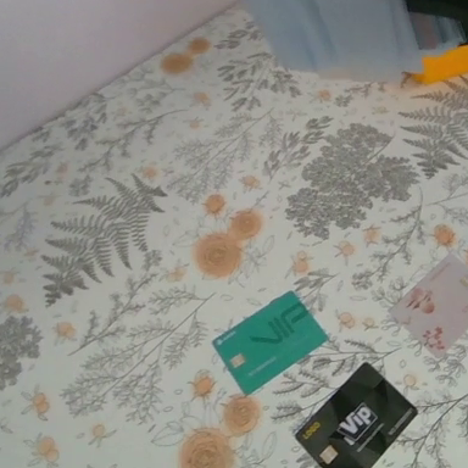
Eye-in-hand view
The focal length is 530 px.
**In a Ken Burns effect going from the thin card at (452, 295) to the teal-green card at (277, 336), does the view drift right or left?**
Left.

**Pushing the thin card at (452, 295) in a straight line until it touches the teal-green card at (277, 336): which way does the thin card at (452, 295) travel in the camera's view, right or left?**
Left.

